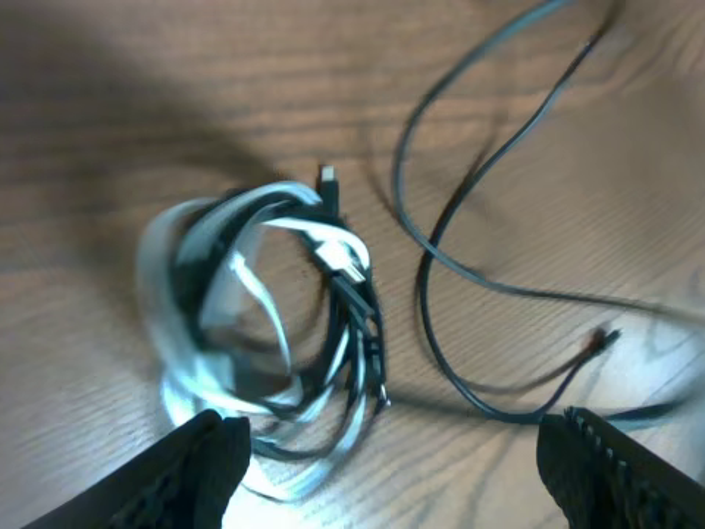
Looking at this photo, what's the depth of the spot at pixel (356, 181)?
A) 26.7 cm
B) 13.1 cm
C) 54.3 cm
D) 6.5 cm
A) 26.7 cm
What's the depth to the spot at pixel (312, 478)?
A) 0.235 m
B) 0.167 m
A) 0.235 m
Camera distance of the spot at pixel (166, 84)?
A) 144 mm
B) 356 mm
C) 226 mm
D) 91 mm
C) 226 mm
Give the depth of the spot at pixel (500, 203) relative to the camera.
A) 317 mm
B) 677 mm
A) 317 mm
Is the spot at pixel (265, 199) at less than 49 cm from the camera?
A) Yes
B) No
A) Yes
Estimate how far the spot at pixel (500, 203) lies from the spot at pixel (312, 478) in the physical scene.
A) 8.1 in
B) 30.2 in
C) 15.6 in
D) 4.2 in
A) 8.1 in
